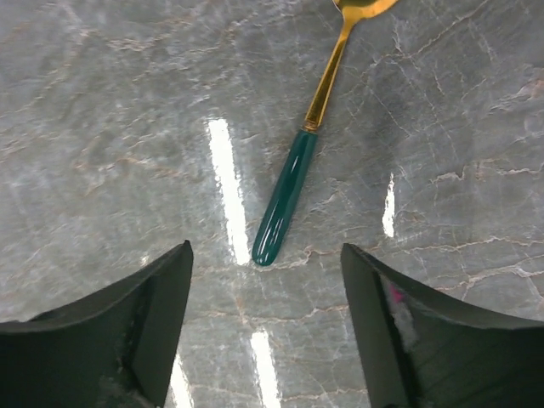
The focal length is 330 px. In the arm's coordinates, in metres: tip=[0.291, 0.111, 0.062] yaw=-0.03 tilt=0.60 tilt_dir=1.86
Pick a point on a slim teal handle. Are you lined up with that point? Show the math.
Slim teal handle: at (274, 224)
Spot straight below the gripper: (282, 220)
Error right in the image ≈ -0.005 m
Error up in the image ≈ -0.003 m
Image right, in the arm's axes = (cos(yaw), sin(yaw)) = (cos(-0.03), sin(-0.03)) = (1.000, -0.030)
Image up, in the arm's axes = (-sin(yaw), cos(yaw)) = (0.030, 1.000)
Move = error right * image right + error up * image up = -0.005 * (1.000, -0.030) + (-0.003) * (0.030, 1.000) = (-0.005, -0.003) m
Target = tip + move = (0.291, 0.111) + (-0.005, -0.003) = (0.286, 0.108) m
Length of the move = sqrt((-0.005)^2 + (-0.003)^2) = 0.006 m
Lined up (within 0.02 m)? 0.006 < 0.02, so yes
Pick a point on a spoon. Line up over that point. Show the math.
Spoon: at (286, 201)
Spot straight below the gripper: (282, 220)
Error right in the image ≈ 0.002 m
Error up in the image ≈ 0.011 m
Image right, in the arm's axes = (cos(yaw), sin(yaw)) = (cos(-0.03), sin(-0.03)) = (1.000, -0.030)
Image up, in the arm's axes = (-sin(yaw), cos(yaw)) = (0.030, 1.000)
Move = error right * image right + error up * image up = 0.002 * (1.000, -0.030) + 0.011 * (0.030, 1.000) = (0.002, 0.011) m
Target = tip + move = (0.291, 0.111) + (0.002, 0.011) = (0.293, 0.122) m
Length of the move = sqrt(0.002^2 + 0.011^2) = 0.011 m
Lined up before moving (within 0.02 m)? 0.011 < 0.02, so yes
